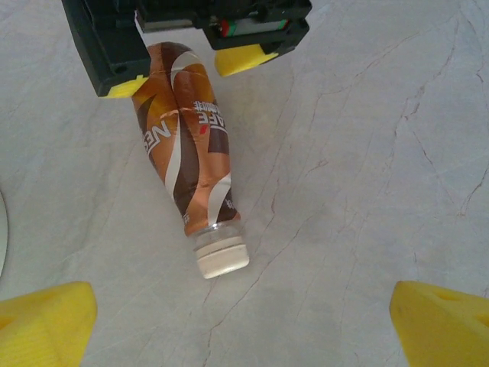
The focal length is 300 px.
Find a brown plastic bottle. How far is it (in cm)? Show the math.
Position in the image: (187, 154)
Endpoints: (154, 45), (230, 272)
Size in the image = sqrt((230 - 154)**2 + (272 - 45)**2) = 239 px
Actual size ~ 16.2 cm
Depth = focal length * actual size / size in the image = 300 * 16.2 / 239 = 20.3 cm
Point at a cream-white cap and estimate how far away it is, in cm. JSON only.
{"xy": [221, 258], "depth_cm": 18.6}
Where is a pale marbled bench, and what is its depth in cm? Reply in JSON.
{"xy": [367, 154], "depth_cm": 23.1}
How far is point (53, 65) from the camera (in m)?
0.302
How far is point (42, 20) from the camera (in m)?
0.330
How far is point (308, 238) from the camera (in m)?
0.212
